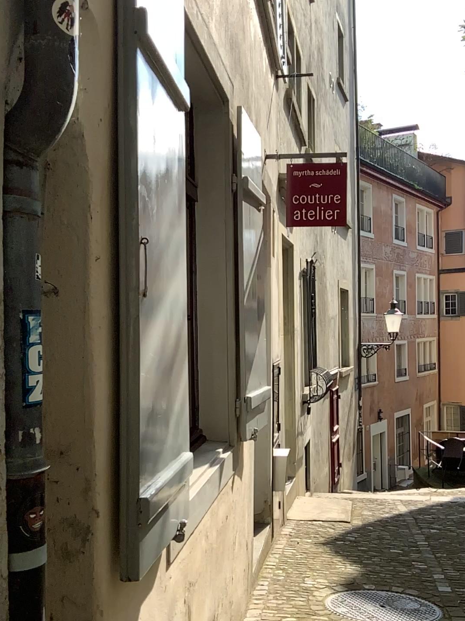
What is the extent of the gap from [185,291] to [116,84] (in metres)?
1.09

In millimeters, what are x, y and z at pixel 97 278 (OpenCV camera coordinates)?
(-319, -75, 1668)

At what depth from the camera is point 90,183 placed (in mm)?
1659

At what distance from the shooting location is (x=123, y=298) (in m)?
1.69

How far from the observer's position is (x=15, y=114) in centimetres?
137

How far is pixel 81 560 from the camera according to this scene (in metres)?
1.63

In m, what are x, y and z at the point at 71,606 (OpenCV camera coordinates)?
(-0.38, 0.69, 1.63)

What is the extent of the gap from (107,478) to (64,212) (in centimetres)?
64

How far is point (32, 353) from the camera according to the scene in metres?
1.38

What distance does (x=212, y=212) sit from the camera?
3.55 metres

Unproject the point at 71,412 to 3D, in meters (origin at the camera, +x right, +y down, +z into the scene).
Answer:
(-0.37, 0.24, 1.63)

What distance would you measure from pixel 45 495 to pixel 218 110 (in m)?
2.49

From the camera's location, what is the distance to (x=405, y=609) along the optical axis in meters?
3.99

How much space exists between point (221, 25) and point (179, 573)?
2656mm

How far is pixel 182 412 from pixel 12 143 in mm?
1149

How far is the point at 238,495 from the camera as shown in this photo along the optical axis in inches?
145

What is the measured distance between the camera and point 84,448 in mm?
1646
